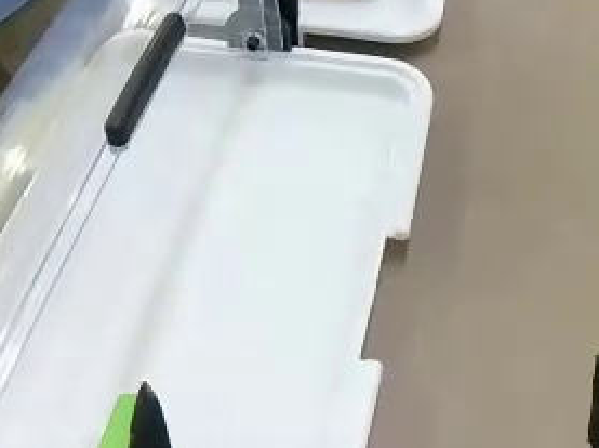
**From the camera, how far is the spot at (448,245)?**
56.1 centimetres

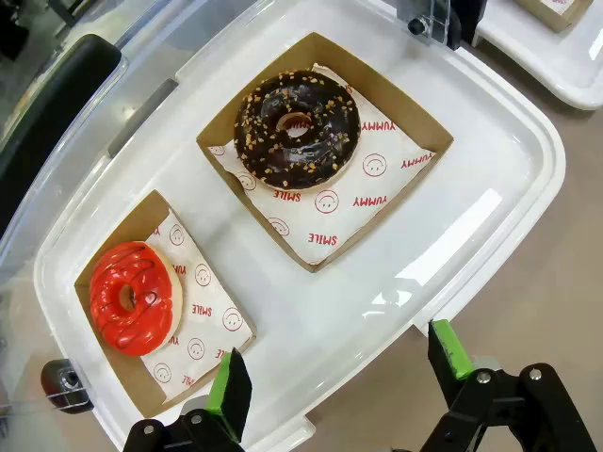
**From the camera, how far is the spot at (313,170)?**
22.4 centimetres

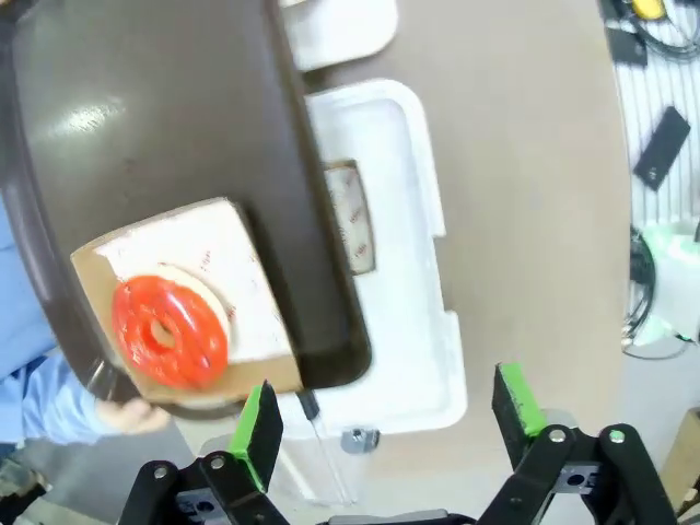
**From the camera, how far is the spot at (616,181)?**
40.2 centimetres

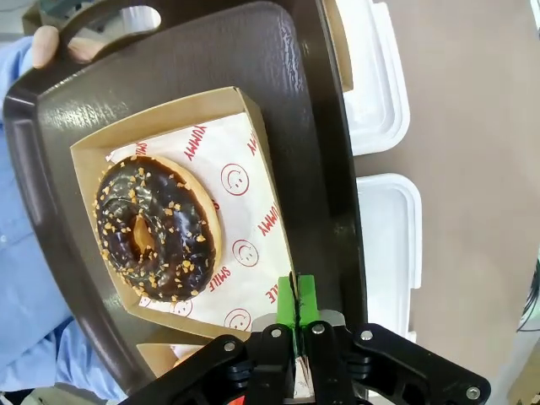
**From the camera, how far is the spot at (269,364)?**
8.8 centimetres

